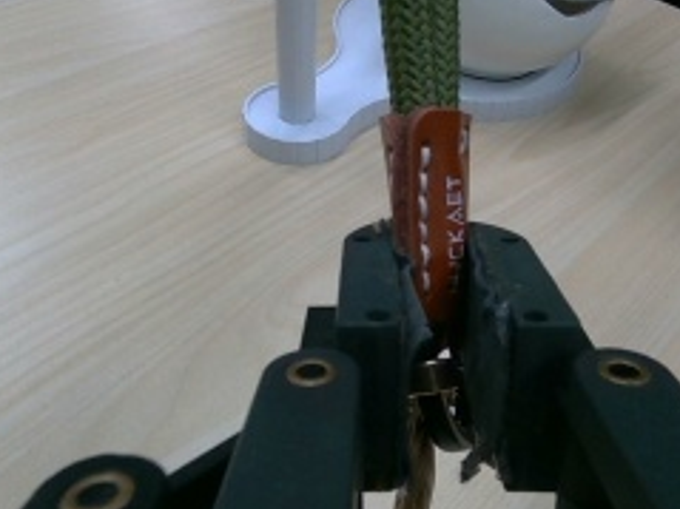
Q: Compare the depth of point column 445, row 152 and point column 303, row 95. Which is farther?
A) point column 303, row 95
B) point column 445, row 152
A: A
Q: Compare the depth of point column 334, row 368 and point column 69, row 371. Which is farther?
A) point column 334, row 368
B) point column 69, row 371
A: B
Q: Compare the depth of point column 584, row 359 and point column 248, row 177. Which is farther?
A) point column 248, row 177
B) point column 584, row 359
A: A
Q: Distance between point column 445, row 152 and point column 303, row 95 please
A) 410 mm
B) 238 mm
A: B
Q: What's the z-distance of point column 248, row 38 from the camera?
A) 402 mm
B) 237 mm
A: A
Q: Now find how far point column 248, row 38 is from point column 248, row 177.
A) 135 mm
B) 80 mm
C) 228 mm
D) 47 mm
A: A
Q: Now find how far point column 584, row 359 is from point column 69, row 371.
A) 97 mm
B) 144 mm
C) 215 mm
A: C
